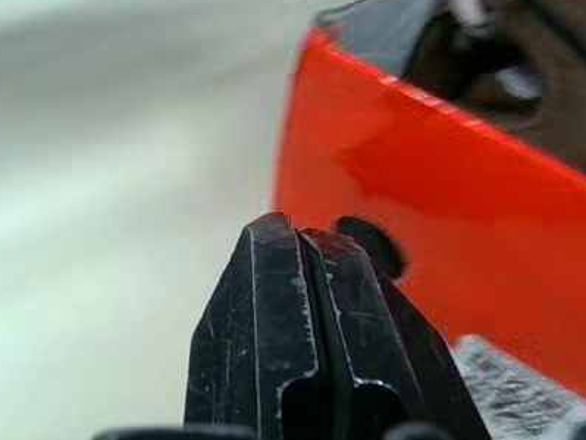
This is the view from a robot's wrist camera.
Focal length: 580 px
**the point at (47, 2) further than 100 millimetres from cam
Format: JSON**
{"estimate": true}

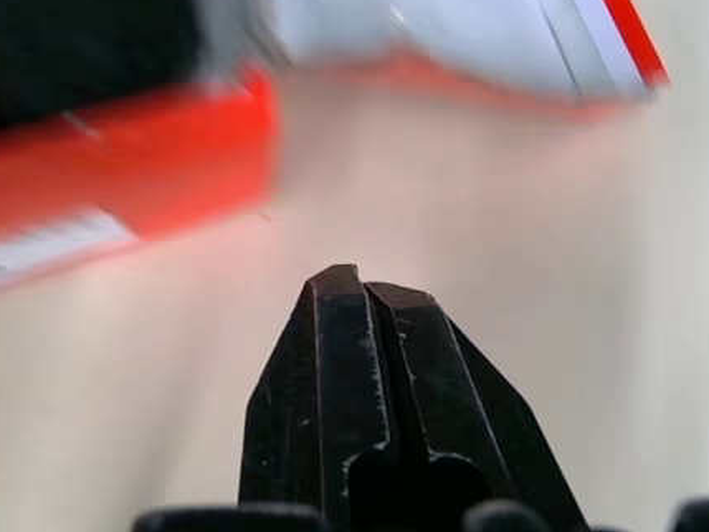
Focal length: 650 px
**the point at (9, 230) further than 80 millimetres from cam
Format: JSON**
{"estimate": true}

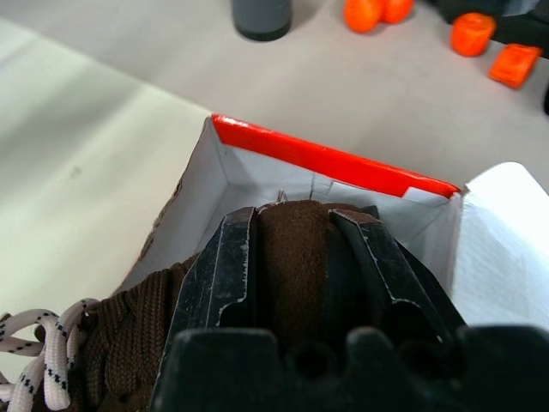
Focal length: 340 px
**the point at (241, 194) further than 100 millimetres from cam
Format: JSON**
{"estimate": true}

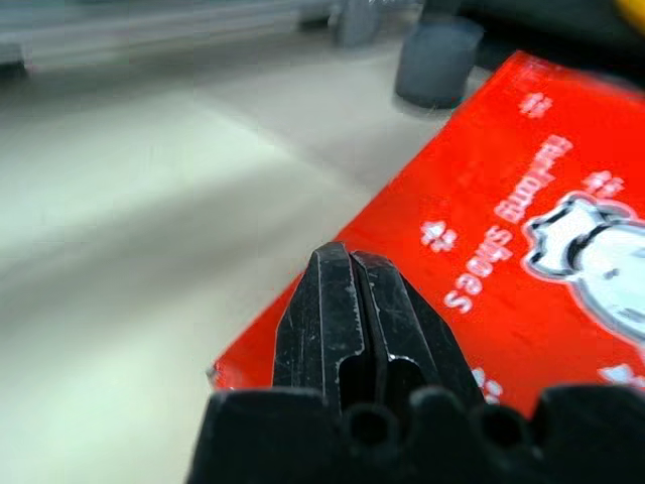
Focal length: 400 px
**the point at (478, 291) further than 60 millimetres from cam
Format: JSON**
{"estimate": true}

